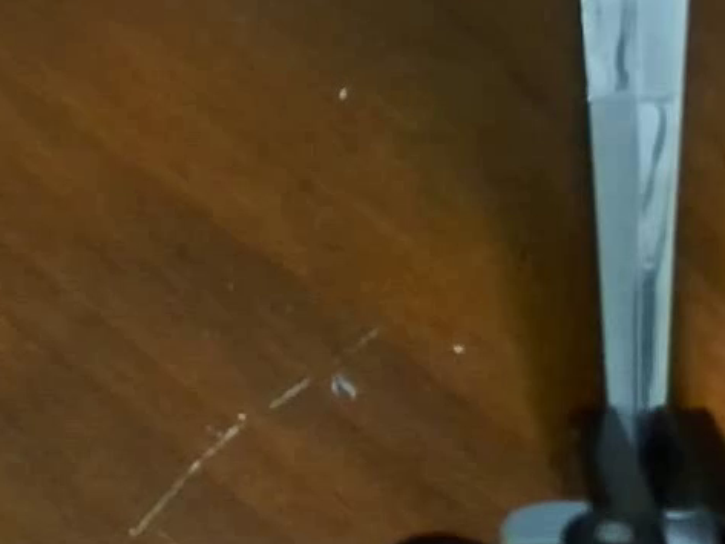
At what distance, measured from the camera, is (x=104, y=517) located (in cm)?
18.3

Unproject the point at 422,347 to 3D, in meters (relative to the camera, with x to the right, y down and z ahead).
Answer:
(0.009, 0.012, 0.176)

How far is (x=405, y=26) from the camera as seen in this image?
0.578ft

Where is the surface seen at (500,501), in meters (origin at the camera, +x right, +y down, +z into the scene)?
(0.022, 0.036, 0.174)

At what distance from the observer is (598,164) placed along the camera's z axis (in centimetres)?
16.9

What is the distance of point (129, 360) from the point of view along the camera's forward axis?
18.3 cm

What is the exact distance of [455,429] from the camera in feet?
0.57

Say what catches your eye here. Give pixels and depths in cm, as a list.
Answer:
- slim silver utensil [636,109]: 16.7 cm

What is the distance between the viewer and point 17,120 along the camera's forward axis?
7.30 inches

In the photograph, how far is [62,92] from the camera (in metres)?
0.18

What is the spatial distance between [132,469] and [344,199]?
0.06m

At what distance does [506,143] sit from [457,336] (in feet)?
0.10

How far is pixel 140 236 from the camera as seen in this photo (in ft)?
0.60

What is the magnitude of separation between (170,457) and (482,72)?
0.08 meters

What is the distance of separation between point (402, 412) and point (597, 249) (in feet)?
0.13
